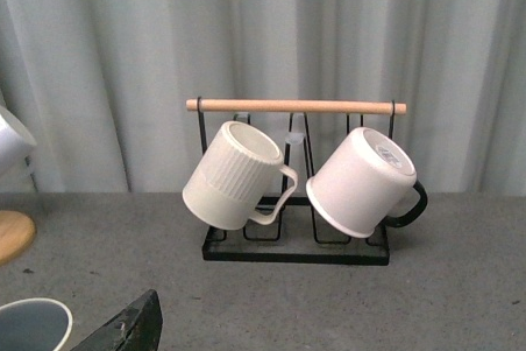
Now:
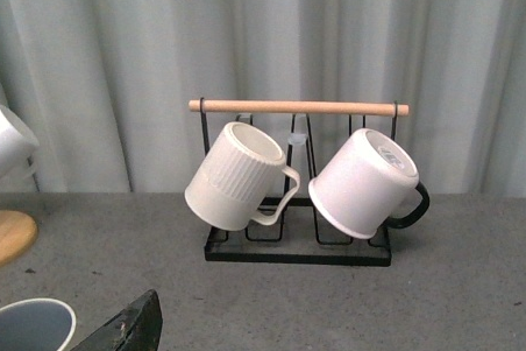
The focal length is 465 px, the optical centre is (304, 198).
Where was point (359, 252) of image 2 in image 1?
[357, 251]
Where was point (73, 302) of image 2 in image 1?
[71, 302]
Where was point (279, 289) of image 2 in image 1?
[277, 289]
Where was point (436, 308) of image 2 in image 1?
[435, 307]
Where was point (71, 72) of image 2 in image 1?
[68, 72]
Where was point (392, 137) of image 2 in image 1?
[390, 135]
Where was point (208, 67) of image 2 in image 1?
[206, 66]
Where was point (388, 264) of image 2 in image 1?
[386, 263]
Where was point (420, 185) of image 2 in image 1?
[418, 184]
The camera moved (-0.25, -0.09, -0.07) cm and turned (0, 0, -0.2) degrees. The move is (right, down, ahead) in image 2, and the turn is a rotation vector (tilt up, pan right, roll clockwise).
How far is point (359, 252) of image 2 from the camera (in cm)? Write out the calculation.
In image 1: (357, 251)
Lens distortion: small
Without the rotation = (357, 251) rotated by (0, 0, 0.2) degrees = (357, 251)
Shift in x = 357 - 359 = -2 px, too small to triangulate
Depth by eye ≈ 57.3 cm
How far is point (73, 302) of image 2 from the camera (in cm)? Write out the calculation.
In image 1: (71, 302)
Lens distortion: small
Without the rotation = (71, 302) rotated by (0, 0, 0.2) degrees = (71, 301)
Shift in x = 71 - 73 = -2 px, too small to triangulate
Depth by eye ≈ 50.1 cm
